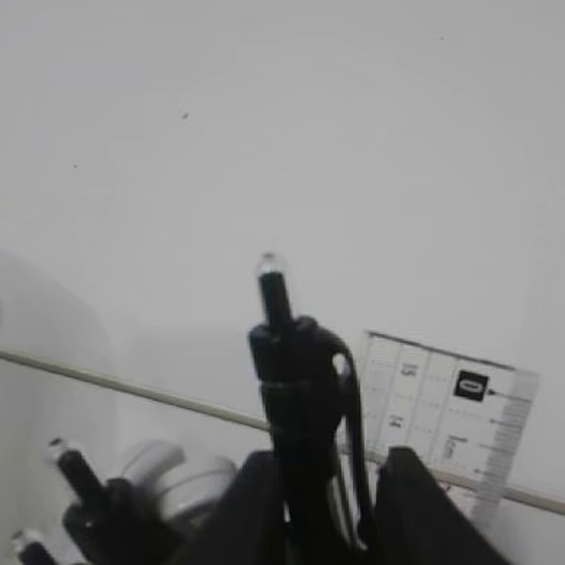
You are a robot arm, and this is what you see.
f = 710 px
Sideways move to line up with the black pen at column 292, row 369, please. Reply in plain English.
0.5 cm left or so.
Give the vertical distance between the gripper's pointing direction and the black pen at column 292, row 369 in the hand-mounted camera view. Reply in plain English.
Estimate: 2.3 cm up.
